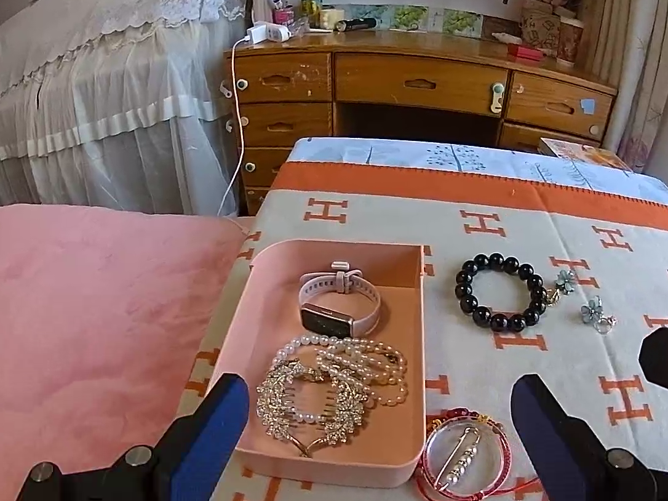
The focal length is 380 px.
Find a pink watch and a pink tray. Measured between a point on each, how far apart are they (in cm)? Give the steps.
Pink watch: at (324, 321), depth ≈ 28.0 cm
Pink tray: at (382, 452), depth ≈ 22.4 cm
Gap in the image plane ≈ 8.9 cm
Depth gap = 28.0 - 22.4 = 5.6 cm
Distance = sqrt(gap in the image plane^2 + depth gap^2) = sqrt(8.9^2 + 5.6^2) = 10.5 cm
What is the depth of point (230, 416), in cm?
9.8
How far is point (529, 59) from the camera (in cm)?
95.1
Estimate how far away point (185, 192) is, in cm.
115.0
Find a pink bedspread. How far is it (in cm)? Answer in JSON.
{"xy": [55, 296], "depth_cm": 47.5}
